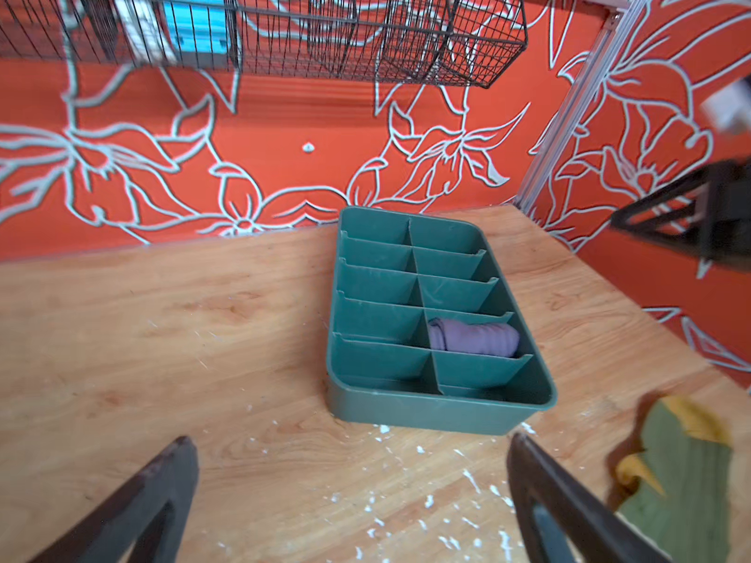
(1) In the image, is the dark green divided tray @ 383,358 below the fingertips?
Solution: No.
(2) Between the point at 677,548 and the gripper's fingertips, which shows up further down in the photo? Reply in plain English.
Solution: In the photo, the point at 677,548 appears further down.
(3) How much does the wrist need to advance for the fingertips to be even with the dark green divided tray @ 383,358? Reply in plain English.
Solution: That'd be 21.7 centimeters.
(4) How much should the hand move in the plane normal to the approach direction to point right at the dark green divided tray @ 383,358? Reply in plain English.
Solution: Move 4.3 centimeters to the right and 15.5 centimeters down.
